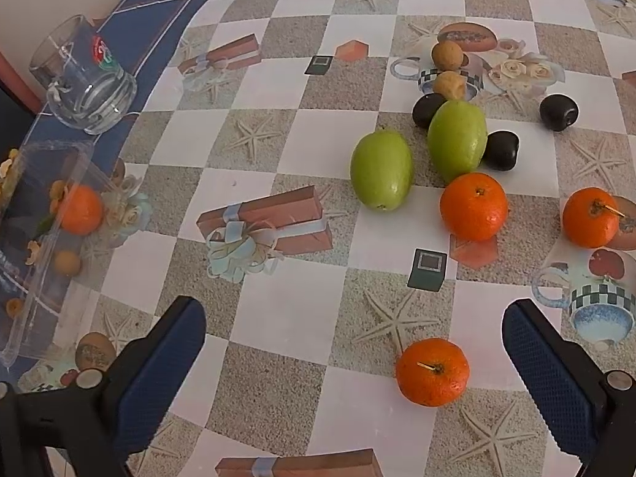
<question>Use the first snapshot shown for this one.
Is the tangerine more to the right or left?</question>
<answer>right</answer>
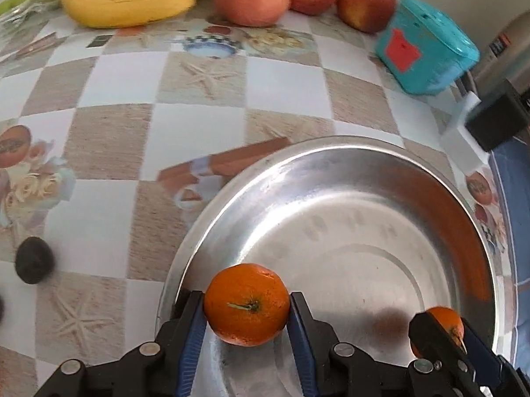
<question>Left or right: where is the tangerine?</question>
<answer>right</answer>
